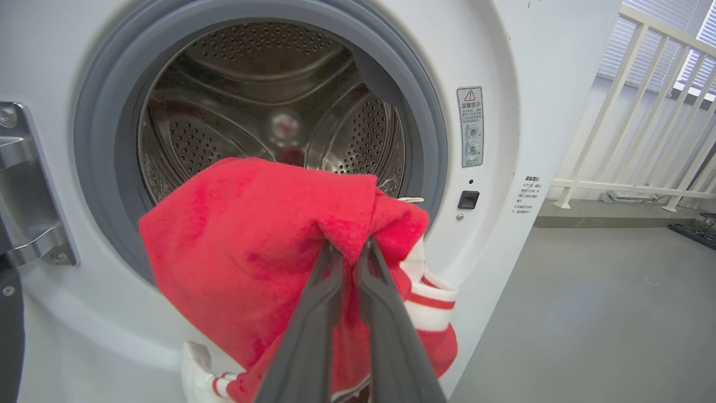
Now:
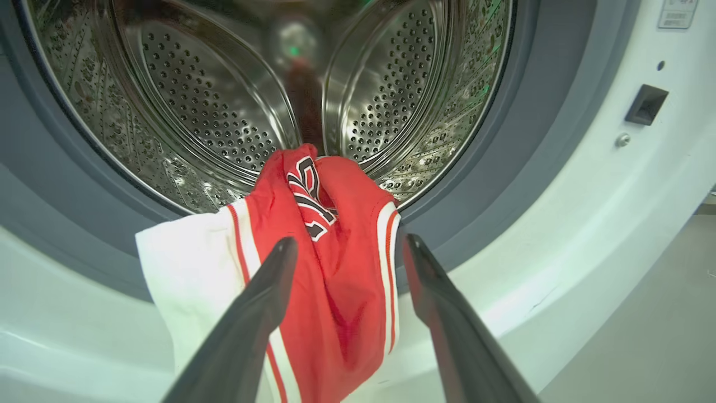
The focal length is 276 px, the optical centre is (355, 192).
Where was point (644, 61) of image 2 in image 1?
[460, 179]
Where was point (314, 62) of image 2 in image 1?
[297, 139]
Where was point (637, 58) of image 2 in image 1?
[456, 179]
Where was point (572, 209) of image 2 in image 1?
[441, 252]
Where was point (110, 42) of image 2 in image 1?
[149, 133]
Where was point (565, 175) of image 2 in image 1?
[431, 235]
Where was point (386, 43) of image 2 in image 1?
[349, 122]
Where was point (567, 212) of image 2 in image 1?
[438, 254]
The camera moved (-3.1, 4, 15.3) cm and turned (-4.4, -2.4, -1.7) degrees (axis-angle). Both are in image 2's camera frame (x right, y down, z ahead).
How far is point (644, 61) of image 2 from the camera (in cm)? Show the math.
Same point in image 1: (460, 179)
Lens distortion: too large to triangulate
Estimated depth ≈ 14.1 cm
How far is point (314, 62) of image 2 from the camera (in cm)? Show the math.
Same point in image 1: (297, 139)
Lens distortion: small
Without the rotation = (297, 139) rotated by (4.4, 2.4, 1.7) degrees = (310, 116)
Disparity in y = 116 - 62 = 54 px
Pixels from centre = 116 - 192 = -76 px
Depth = (focal length × move down - pixels from centre × move ahead) / disparity = (276 × 4 - (-76) × 15.3) / 54 = (1104 - (-1162.8)) / 54 = 2266.8 / 54 = 42.0 cm
